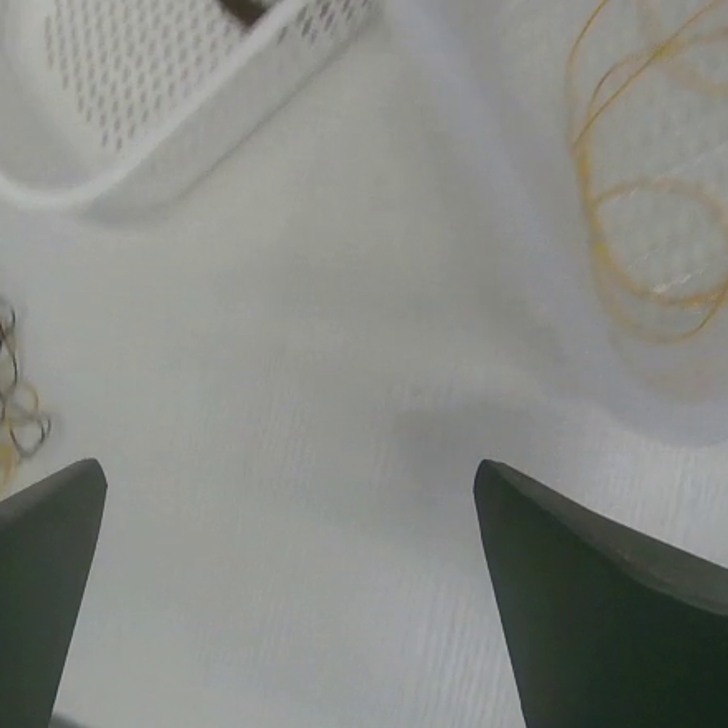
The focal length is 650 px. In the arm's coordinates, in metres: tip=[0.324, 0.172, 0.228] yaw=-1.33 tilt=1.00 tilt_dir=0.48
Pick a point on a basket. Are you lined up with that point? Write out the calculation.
Basket: pixel (83, 106)
Where the gripper would land if lowered straight down: (430, 460)
Gap right in the image ≈ -0.219 m
Gap up in the image ≈ 0.235 m
Image right, in the arm's axes = (cos(yaw), sin(yaw)) = (cos(-1.33), sin(-1.33)) = (0.238, -0.971)
Image up, in the arm's axes = (-sin(yaw), cos(yaw)) = (0.971, 0.238)
Move = gap right * image right + gap up * image up = -0.219 * (0.238, -0.971) + 0.235 * (0.971, 0.238) = (0.176, 0.269) m
Target = tip + move = (0.324, 0.172) + (0.176, 0.269) = (0.500, 0.441) m
Length of the move = sqrt(0.176^2 + 0.269^2) = 0.321 m
Lined up (within 0.02 m)? 0.321 >= 0.02, so no
